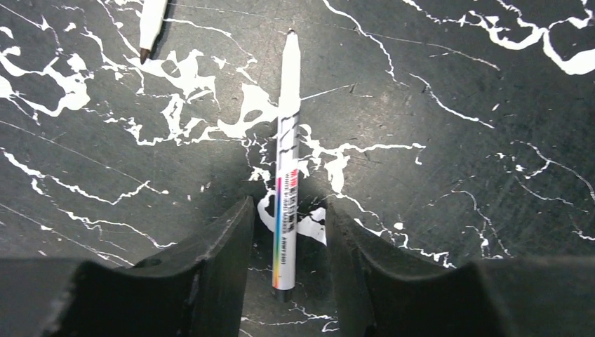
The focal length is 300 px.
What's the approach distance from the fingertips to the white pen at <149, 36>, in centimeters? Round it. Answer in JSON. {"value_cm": 5}
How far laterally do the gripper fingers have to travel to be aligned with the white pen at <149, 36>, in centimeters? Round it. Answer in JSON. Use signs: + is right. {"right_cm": -6}
